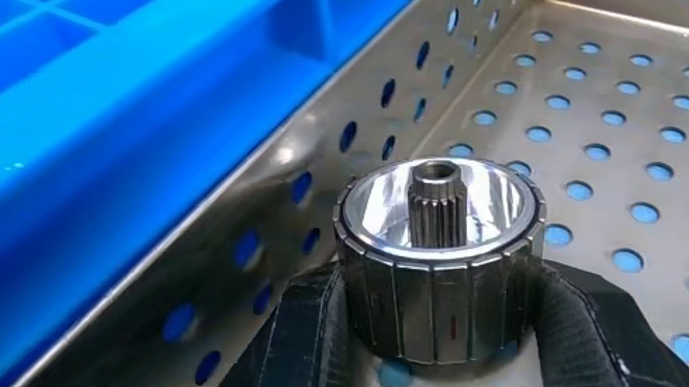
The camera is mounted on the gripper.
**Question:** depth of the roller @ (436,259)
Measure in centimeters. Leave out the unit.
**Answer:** 8.4

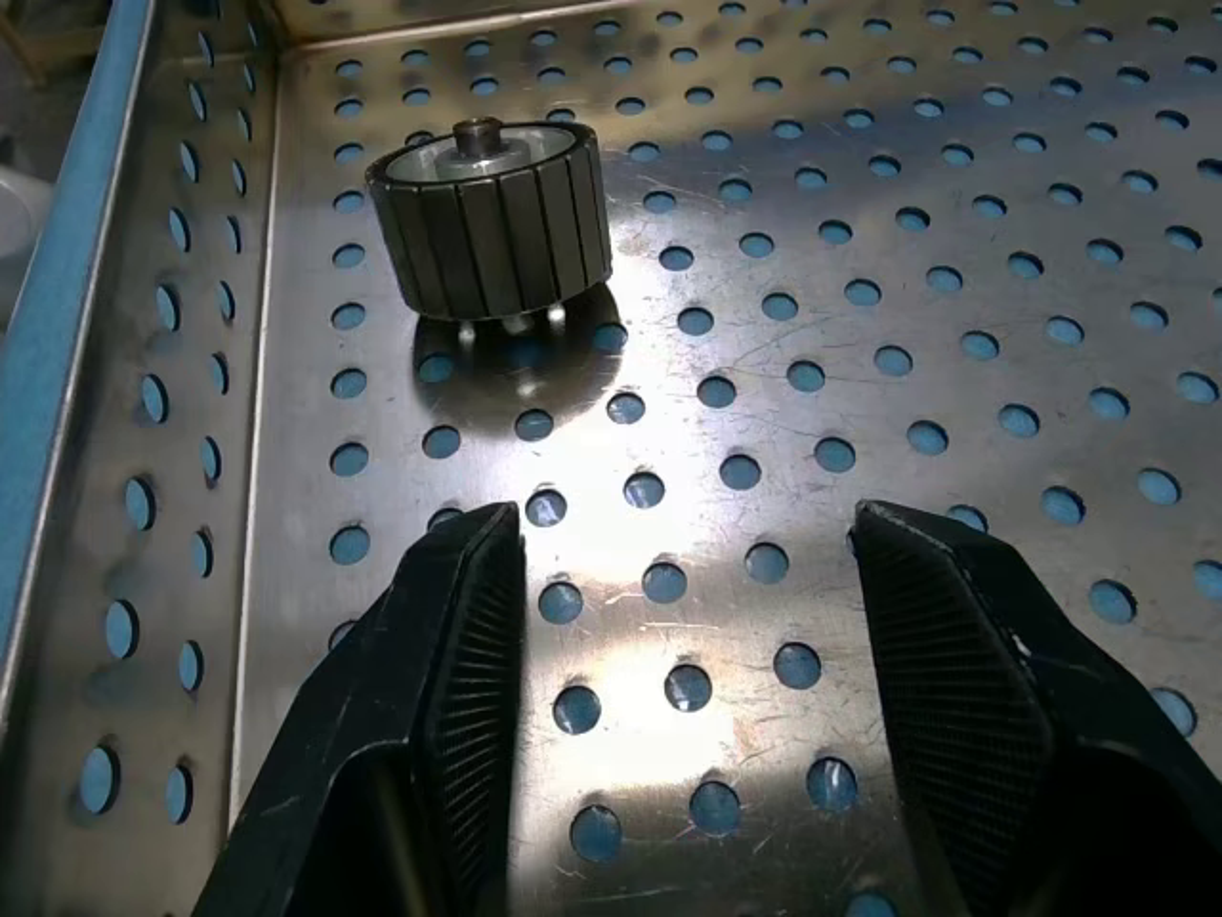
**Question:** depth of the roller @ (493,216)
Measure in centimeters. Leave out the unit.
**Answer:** 11.7

